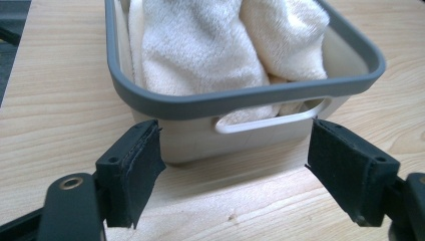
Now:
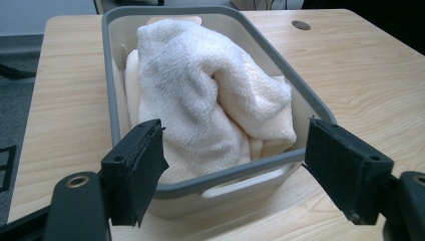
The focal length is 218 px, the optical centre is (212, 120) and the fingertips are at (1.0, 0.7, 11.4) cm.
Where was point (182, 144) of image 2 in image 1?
[194, 67]
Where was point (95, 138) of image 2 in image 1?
[93, 77]
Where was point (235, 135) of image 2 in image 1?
[258, 63]
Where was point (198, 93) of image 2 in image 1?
out of view
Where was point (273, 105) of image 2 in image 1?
[307, 28]
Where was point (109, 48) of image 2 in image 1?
out of view
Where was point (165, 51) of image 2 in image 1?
out of view
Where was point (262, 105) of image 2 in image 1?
[295, 25]
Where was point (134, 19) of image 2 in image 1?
out of view
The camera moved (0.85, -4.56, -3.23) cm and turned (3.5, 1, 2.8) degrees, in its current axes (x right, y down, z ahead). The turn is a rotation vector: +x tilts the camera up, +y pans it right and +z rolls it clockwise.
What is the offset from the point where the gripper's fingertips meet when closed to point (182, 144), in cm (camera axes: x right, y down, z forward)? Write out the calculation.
In image 1: (194, 67)
Lens distortion: small
With the camera's turn undone = (194, 67) rotated by (-3.5, -1, -2.8) degrees = (188, 82)
Parallax in y = 82 - 144 = -62 px
Pixels from centre = 82 - 120 = -38 px
Depth = (focal length · move down - pixels from centre · move ahead) / parallax = (218 · (-4.56) - (-38) · (-3.23)) / (-62) = (-994.08 - 122.74) / (-62) = -1116.82 / (-62) = 18.0 cm
Right of the camera = (x - centre x) · depth / focal length = (182 - 212) · 18.0 / 218 = -2.5 cm
Down from the camera = (y - centre y) · depth / focal length = (144 - 120) · 18.0 / 218 = 2.0 cm
From the fingertips = (right, down, depth) - fingertips = (-2.5, 2.0, 18.0) - (1.0, 0.7, 11.4) = (-3.5, 1.3, 6.6) cm
Between the fingers? no
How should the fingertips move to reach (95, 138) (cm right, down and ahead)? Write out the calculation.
In image 1: (93, 77)
Lens distortion: small
With the camera's turn undone = (93, 77) rotated by (-3.5, -1, -2.8) degrees = (88, 96)
Parallax in y = 96 - 138 = -42 px
Pixels from centre = 96 - 120 = -24 px
Depth = (focal length · move down - pixels from centre · move ahead) / parallax = (218 · (-4.56) - (-24) · (-3.23)) / (-42) = (-994.08 - 77.52) / (-42) = -1071.6 / (-42) = 25.5 cm
Right of the camera ≈ -13.8 cm
Down from the camera ≈ 2.0 cm
From the fingertips = (right, down, depth) - fingertips = (-13.8, 2.0, 25.5) - (1.0, 0.7, 11.4) = (-14.8, 1.3, 14.1) cm
Between the fingers? no
